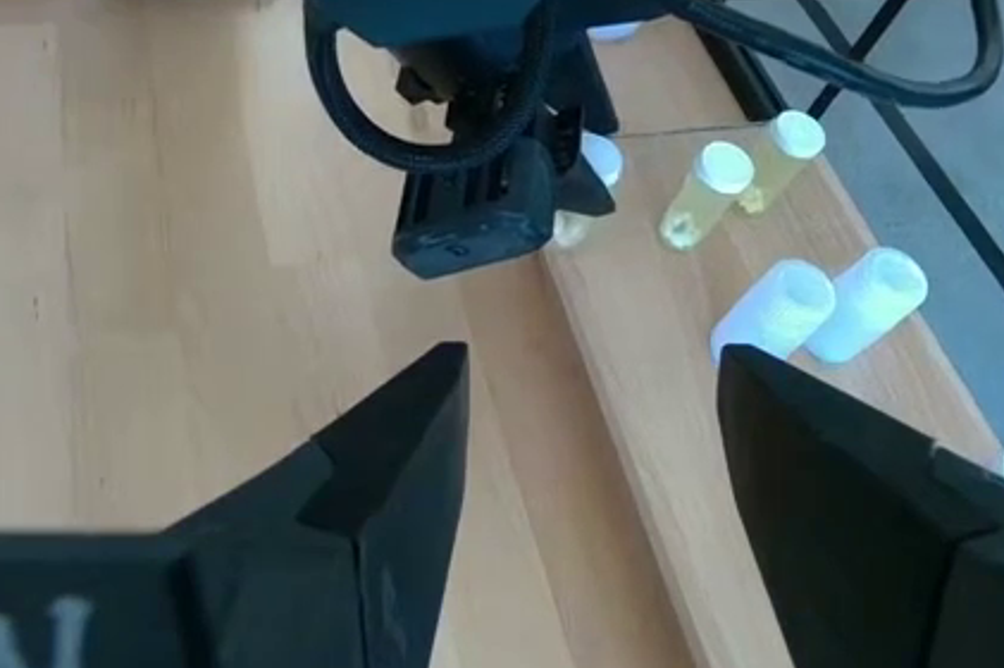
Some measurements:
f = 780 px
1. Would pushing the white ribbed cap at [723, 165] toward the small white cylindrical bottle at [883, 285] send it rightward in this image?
yes
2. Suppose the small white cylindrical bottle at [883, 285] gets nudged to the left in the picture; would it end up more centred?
yes
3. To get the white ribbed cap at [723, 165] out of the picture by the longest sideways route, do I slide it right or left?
left
